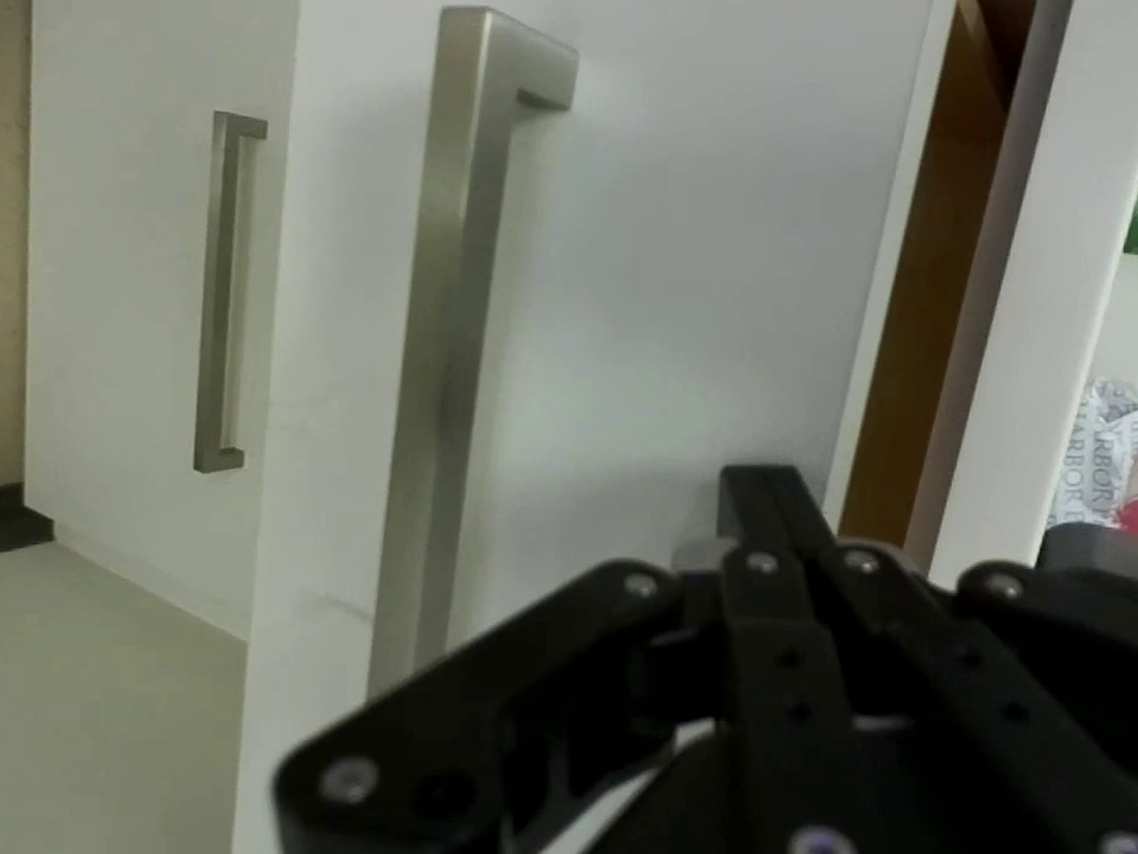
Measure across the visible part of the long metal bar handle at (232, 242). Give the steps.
Real size ≈ 24.1 cm
Opposite edges: (217, 471), (241, 116)
Size in pixels = √((241 - 217)² + (471 - 116)²) = 356 px
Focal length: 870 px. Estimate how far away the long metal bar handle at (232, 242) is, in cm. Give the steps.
Distance = focal length · real size / size in pixels = 870 · 24.1 / 356 = 58.9 cm
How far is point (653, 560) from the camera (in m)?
0.177
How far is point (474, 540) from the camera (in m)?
0.194
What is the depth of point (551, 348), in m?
0.180
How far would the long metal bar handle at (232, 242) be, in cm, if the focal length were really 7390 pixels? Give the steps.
Distance = focal length · real size / size in pixels = 7390 · 24.1 / 356 = 500.3 cm
